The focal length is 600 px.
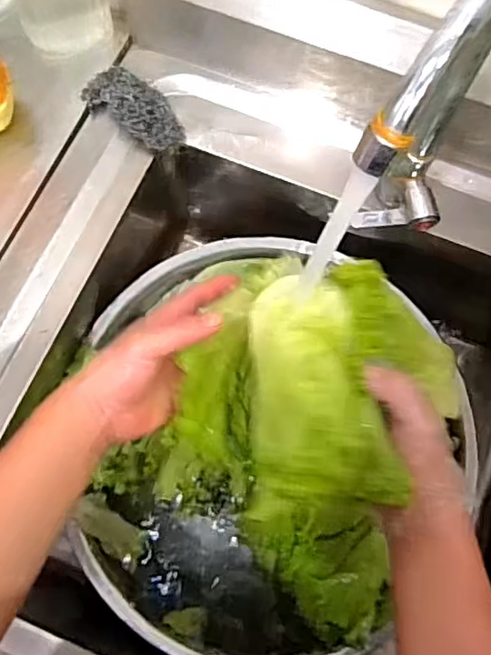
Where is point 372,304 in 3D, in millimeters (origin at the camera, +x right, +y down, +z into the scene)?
(82, -18, 388)

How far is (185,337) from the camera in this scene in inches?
15.12

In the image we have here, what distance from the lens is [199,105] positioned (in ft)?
1.80

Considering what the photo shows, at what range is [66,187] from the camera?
1.732ft

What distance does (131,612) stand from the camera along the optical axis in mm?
516

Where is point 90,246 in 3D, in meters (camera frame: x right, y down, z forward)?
(-0.136, -0.074, 0.526)

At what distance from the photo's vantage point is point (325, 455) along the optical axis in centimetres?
33.8

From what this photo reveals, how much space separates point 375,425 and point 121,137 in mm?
351

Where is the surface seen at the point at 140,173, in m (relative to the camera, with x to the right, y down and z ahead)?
(-0.096, -0.144, 0.539)

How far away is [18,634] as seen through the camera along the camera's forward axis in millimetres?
443

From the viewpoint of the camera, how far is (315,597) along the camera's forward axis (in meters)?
0.53

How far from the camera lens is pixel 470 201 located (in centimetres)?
54.9

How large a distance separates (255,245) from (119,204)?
15.9 cm

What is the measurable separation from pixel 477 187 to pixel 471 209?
21 mm

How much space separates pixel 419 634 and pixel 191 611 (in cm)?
22.1

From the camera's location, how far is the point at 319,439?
0.34 metres
